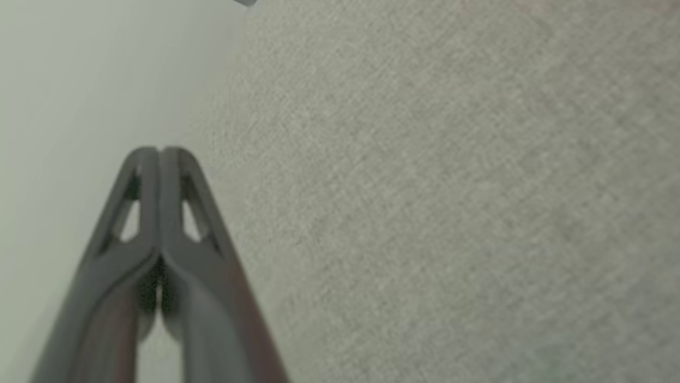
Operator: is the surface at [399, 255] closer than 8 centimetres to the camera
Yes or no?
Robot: No.
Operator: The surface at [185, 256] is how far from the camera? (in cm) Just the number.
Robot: 7.5
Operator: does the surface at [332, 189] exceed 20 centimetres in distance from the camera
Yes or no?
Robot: Yes.
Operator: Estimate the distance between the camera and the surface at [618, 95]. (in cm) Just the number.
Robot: 16.6
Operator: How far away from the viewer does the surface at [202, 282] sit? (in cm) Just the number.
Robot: 7.1
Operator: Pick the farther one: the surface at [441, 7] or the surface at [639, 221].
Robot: surface at [441, 7]
